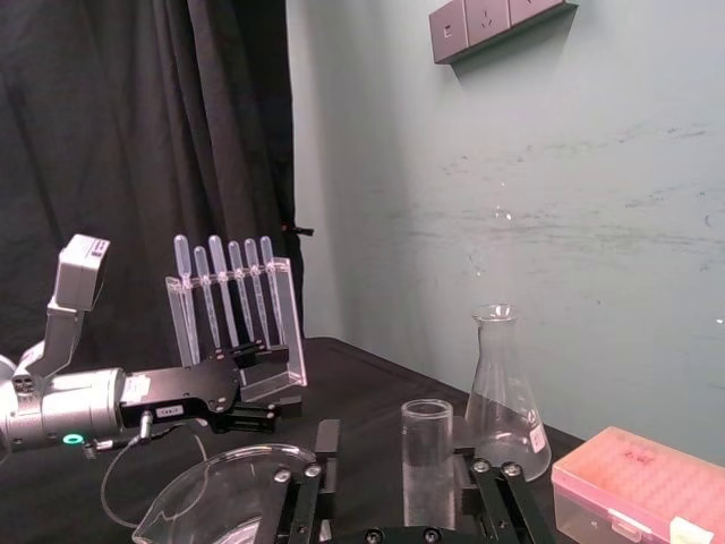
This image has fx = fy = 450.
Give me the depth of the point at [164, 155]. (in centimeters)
106.5 centimeters from the camera.
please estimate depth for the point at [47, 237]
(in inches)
I'd say 41.5 inches.
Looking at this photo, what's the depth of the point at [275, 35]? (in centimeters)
I'd say 112.1 centimeters.
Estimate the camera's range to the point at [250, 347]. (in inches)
It's about 17.8 inches away.
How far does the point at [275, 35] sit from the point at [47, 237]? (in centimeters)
Best guess: 74.5 centimeters.
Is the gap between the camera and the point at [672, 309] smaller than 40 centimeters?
No.
